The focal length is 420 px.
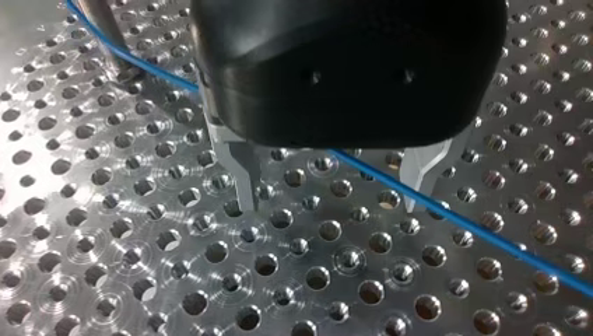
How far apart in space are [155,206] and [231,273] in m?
0.045

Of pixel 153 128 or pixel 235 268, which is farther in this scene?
pixel 153 128

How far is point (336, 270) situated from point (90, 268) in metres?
0.093

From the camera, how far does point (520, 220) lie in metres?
0.168

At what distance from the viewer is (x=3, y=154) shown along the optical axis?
191 millimetres

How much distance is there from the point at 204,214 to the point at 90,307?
0.052 metres

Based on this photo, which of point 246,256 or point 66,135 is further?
point 66,135

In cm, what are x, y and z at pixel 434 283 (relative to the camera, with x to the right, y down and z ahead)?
(4.8, 3.7, 15.5)

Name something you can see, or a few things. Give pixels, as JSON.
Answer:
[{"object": "blue cable", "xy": [479, 230]}]

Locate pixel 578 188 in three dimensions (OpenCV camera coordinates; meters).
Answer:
(0.114, 0.003, 0.175)

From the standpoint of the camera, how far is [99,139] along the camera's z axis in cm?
19.4

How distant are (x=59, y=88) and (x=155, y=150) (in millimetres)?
67

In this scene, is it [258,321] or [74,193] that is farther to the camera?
[74,193]

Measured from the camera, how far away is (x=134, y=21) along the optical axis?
23.8 centimetres

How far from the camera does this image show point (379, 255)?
0.162 metres

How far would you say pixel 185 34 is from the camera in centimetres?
23.1

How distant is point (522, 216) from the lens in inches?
6.65

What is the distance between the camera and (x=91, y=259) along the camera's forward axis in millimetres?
164
